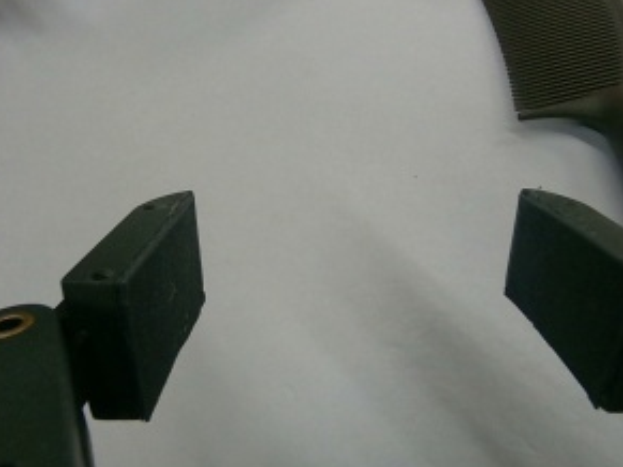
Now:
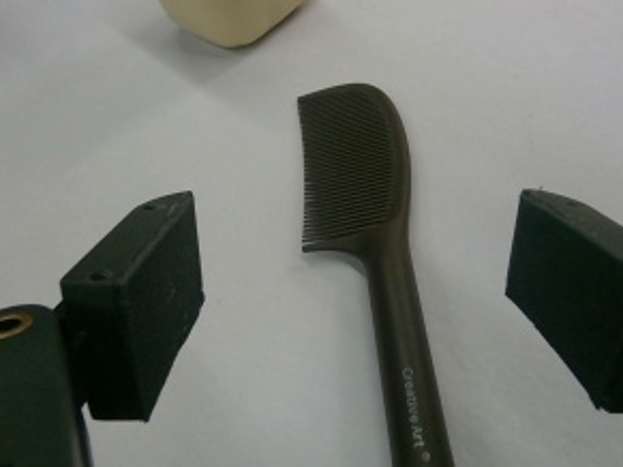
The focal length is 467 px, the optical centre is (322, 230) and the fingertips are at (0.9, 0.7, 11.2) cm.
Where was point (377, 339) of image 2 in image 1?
out of view
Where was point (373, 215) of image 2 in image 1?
[603, 78]
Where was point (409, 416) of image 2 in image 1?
out of view
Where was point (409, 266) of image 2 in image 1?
out of view
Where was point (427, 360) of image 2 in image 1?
out of view
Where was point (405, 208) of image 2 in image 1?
out of view
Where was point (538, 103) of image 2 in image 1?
out of view
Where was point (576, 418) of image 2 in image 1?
out of view
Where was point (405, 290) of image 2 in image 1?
out of view
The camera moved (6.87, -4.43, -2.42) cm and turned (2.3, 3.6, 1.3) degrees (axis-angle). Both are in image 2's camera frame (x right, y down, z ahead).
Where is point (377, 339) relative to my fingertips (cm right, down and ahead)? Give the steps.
Match in image 1: out of view, so can't triangulate
Depth ≈ 16.9 cm
Right of the camera = (x - centre x) × depth / focal length = (377 - 322) × 16.9 / 467 = 2.0 cm
Down from the camera = (y - centre y) × depth / focal length = (339 - 230) × 16.9 / 467 = 3.9 cm
From the fingertips = (right, down, depth) - fingertips = (2.0, 3.9, 16.9) - (0.9, 0.7, 11.2) = (1.1, 3.2, 5.7) cm
Between the fingers? no
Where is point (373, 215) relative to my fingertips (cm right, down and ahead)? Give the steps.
Match in image 1: (603, 78)
Lens distortion: small
Without the rotation = (603, 78) rotated by (-2.3, -3.6, -1.3) degrees = (558, 98)
Shift in x = 558 - 373 = 185 px
Pixels from centre = 558 - 322 = 236 px
Depth = (focal length × move right - pixels from centre × move ahead) / shift = (467 × 6.87 - 236 × (-2.42)) / 185 = (3208.29 - (-571.12)) / 185 = 3779.41 / 185 = 20.4 cm
Right of the camera = (x - centre x) × depth / focal length = (373 - 322) × 20.4 / 467 = 2.2 cm
Down from the camera = (y - centre y) × depth / focal length = (215 - 230) × 20.4 / 467 = -0.7 cm
From the fingertips = (right, down, depth) - fingertips = (2.2, -0.7, 20.4) - (0.9, 0.7, 11.2) = (1.3, -1.4, 9.2) cm
Between the fingers? no
